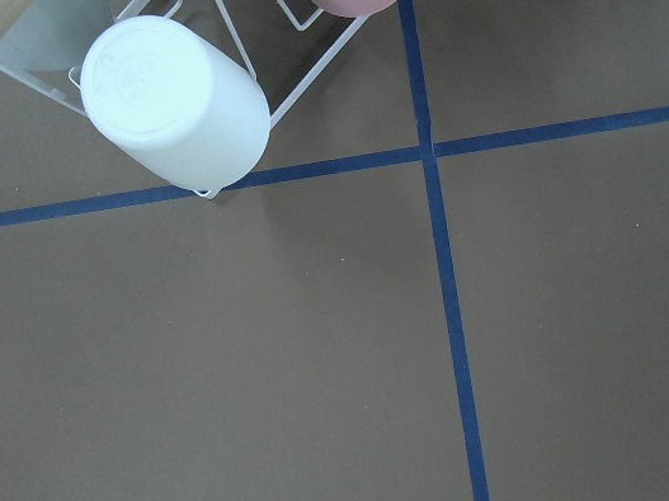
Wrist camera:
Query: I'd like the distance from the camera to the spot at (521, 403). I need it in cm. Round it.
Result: 39 cm
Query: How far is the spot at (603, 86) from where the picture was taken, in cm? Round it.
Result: 38 cm
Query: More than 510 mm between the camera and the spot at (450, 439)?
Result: no
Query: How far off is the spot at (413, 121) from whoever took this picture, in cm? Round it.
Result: 40 cm
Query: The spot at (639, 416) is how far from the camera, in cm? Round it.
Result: 38 cm
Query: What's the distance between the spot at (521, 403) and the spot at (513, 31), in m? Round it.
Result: 0.25 m
